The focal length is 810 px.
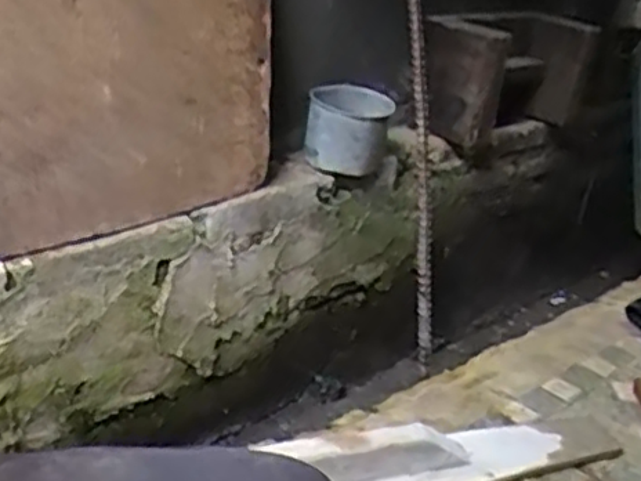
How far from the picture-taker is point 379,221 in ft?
4.243

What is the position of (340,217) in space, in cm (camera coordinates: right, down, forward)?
(3.0, -3.4, 120.8)

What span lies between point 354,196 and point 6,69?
0.567m

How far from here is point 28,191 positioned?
847mm

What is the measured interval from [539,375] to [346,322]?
33.6 centimetres

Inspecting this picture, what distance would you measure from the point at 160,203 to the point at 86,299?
0.144 meters

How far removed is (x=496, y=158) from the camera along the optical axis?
1.458m

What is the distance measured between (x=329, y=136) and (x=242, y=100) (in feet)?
0.577

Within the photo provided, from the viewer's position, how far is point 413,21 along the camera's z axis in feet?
3.869

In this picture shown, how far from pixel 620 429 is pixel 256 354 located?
510 mm

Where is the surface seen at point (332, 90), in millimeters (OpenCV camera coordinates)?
(17, -211, 1142)

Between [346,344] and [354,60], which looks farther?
[346,344]

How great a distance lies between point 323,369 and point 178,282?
1.343ft

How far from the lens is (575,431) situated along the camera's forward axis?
96.1 centimetres

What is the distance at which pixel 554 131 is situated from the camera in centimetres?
158.5

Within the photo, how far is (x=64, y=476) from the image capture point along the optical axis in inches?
12.59

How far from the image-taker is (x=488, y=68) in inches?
50.19

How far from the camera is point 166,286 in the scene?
1001 mm

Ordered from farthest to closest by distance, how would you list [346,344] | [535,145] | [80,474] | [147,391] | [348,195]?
[535,145] → [346,344] → [348,195] → [147,391] → [80,474]

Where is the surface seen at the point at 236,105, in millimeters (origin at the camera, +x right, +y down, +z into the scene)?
(-104, -167, 1003)

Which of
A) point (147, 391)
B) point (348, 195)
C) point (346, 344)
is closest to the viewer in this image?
point (147, 391)

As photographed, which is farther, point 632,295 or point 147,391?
point 632,295

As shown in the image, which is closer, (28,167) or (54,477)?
(54,477)
